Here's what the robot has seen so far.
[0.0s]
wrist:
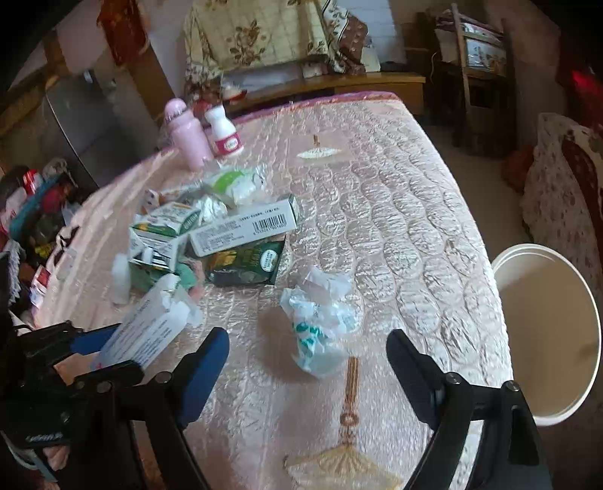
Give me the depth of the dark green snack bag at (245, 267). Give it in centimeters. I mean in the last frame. approximately 18.3 centimeters
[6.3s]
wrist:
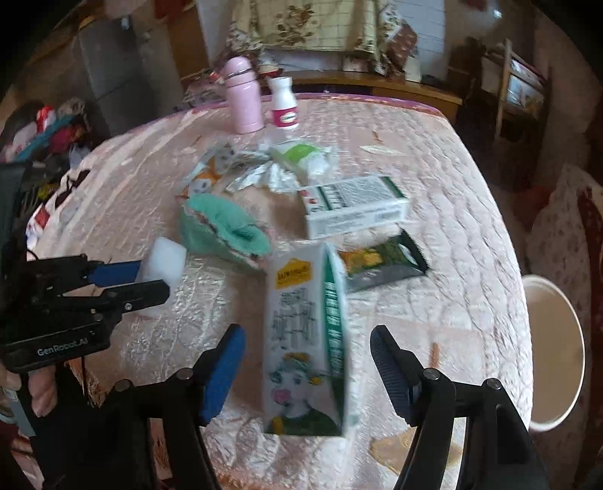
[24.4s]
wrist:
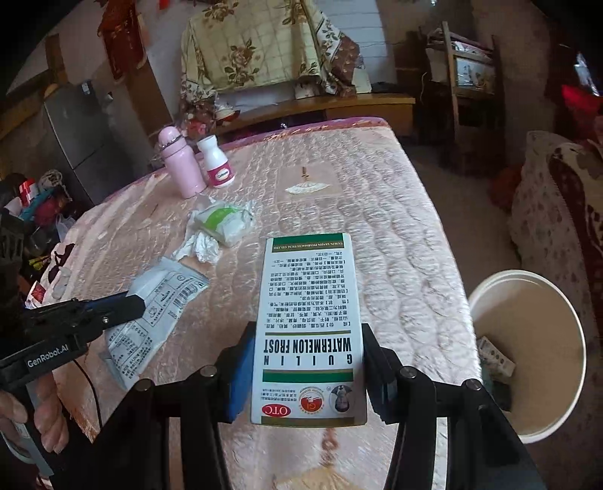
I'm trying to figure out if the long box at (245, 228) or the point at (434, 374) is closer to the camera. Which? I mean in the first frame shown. the point at (434, 374)
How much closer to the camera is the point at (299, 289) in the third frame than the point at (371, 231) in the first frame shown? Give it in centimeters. 9.4 centimeters
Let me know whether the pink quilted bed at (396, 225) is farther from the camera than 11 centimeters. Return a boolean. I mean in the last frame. true
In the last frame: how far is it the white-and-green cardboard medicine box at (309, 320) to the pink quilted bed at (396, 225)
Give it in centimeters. approximately 19.6 centimeters
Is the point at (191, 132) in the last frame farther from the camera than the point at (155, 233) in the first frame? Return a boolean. true
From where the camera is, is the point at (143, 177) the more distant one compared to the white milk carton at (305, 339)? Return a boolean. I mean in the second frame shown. true
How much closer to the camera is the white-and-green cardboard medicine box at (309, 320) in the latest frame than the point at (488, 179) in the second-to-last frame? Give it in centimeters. 85.5 centimeters
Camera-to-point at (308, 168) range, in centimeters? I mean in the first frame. approximately 30.2 centimeters
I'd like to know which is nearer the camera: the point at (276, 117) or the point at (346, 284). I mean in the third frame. the point at (346, 284)
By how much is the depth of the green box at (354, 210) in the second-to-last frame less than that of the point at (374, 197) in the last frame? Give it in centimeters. 10.1 centimeters
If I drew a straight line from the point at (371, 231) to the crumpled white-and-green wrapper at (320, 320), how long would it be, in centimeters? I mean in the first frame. approximately 10.7 centimeters
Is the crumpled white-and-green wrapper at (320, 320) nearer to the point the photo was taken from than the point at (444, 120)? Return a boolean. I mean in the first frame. true
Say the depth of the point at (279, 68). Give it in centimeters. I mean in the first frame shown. approximately 116.2 centimeters
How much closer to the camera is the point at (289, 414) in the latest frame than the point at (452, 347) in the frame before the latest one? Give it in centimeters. 6.3 centimeters
